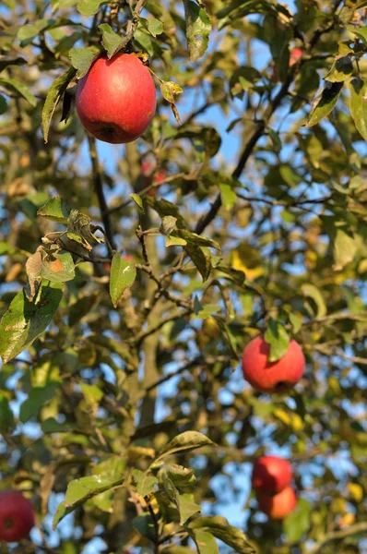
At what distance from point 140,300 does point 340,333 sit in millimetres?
1165

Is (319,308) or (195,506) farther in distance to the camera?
(319,308)

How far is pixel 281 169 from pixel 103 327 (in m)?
1.14

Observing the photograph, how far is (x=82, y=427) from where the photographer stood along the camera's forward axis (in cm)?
257

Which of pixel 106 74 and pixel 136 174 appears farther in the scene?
pixel 136 174

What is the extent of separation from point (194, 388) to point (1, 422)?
1525 mm

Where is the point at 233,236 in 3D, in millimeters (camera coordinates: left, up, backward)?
(-293, 234, -3750)

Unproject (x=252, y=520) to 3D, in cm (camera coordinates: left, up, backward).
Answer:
(-41, -145, -384)

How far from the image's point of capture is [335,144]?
3.65m

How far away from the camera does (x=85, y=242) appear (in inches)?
56.3

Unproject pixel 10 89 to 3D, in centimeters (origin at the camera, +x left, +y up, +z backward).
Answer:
(57, 62, -212)

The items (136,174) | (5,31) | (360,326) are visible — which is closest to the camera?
(5,31)

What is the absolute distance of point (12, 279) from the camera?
2785mm

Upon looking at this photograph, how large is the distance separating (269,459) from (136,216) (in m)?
1.98

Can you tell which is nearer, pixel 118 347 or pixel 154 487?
pixel 154 487

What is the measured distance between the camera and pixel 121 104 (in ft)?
4.71

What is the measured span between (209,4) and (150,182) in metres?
0.81

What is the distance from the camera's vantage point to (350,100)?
1.72 meters

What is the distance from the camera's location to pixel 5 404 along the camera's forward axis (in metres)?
2.17

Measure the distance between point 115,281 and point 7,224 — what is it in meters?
2.83

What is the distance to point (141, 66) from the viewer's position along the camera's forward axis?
1.48m

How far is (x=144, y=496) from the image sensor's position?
1572mm

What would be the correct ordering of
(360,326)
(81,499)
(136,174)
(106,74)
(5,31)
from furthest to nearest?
(136,174), (360,326), (5,31), (81,499), (106,74)
